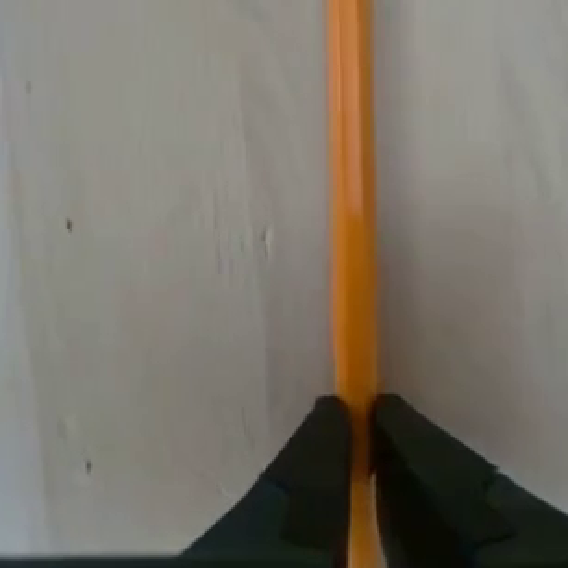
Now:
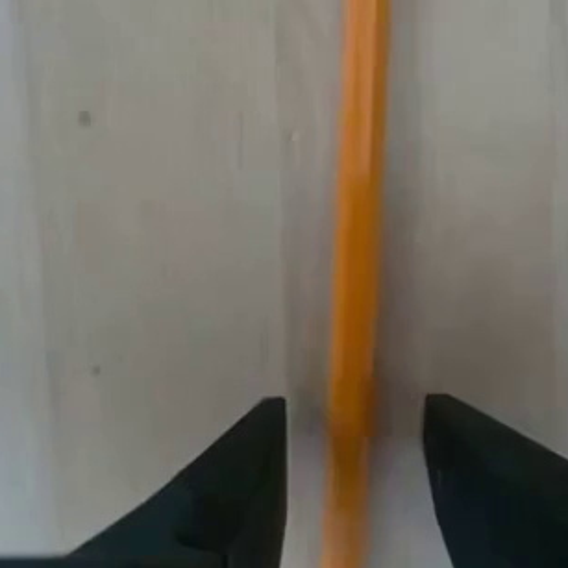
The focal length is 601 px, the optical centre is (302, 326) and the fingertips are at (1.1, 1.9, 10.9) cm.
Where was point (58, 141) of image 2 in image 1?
[44, 248]
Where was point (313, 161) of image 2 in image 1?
[287, 265]
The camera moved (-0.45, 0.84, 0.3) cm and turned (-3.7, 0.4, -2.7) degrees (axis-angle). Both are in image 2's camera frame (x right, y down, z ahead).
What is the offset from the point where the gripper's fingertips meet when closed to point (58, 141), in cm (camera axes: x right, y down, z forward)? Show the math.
Match in image 1: (44, 248)
Lens distortion: small
Corrected for the turn = (44, 248) rotated by (3.7, -0.4, 2.7) degrees = (41, 195)
Parallax in y = 195 − 141 = 54 px
Pixels from centre = 195 − 326 = -131 px
Depth = (focal length × move down − pixels from centre × move ahead) ÷ parallax = (601 × 0.84 − (-131) × 0.3) ÷ 54 = (504.84 − (-39.3)) ÷ 54 = 544.14 ÷ 54 = 10.1 cm
Right of the camera = (x − centre x) × depth ÷ focal length = (58 − 302) × 10.1 ÷ 601 = -4.1 cm
Down from the camera = (y − centre y) × depth ÷ focal length = (141 − 326) × 10.1 ÷ 601 = -3.1 cm
Offset = (right, down, depth) − fingertips = (-4.1, -3.1, 10.1) − (1.1, 1.9, 10.9) = (-5.2, -5.0, -0.8) cm
Between the fingers? no
